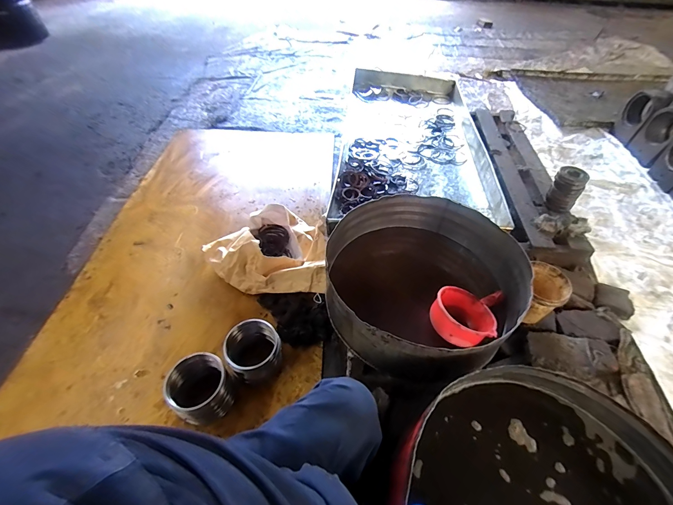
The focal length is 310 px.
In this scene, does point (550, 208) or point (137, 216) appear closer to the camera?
point (550, 208)

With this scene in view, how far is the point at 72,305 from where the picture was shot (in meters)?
1.221

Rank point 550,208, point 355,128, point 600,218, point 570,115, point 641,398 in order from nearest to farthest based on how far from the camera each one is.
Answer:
point 641,398 < point 550,208 < point 600,218 < point 355,128 < point 570,115

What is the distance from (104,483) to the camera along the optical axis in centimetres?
14.2

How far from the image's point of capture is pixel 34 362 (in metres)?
1.075

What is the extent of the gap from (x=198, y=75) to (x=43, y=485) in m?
2.713

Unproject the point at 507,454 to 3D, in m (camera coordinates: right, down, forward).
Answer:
(0.347, 0.411, 0.621)

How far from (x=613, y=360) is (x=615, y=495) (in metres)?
0.555

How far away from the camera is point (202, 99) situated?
6.838 ft

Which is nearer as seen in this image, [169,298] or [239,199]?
[169,298]

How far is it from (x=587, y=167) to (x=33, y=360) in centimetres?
269.9

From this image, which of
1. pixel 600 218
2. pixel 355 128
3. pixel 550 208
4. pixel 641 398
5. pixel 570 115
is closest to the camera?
pixel 641 398

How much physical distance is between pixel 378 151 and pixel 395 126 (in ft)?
0.998

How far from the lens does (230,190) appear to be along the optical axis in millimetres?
1580

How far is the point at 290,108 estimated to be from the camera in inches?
80.10

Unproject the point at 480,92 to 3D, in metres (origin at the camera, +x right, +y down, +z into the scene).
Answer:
(1.056, -1.173, 2.240)

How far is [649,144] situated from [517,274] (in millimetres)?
1624

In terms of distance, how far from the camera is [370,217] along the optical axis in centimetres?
108.1

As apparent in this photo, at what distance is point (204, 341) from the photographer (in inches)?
43.01

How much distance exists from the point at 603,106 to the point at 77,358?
127.21 inches

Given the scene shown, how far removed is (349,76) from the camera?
7.583ft

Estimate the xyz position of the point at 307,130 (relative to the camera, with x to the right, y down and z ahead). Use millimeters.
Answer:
(-180, -760, 1910)

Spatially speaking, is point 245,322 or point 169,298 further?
point 169,298
